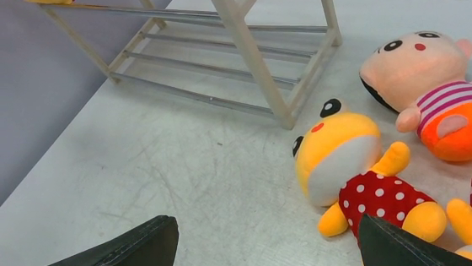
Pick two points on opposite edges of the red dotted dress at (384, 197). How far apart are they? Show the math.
Real span ≈ 7.1 cm
Edge pixels: (346, 217), (410, 185)
Span in pixels = √((410 − 346)² + (217 − 185)²) = 72 px
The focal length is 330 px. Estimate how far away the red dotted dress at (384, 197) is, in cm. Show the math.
Depth = focal length × real span / span in pixels = 330 × 7.1 / 72 = 32.5 cm
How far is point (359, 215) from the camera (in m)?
0.336
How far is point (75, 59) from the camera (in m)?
0.696
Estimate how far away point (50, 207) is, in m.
0.588
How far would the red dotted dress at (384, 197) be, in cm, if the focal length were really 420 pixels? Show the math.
Depth = focal length × real span / span in pixels = 420 × 7.1 / 72 = 41.4 cm
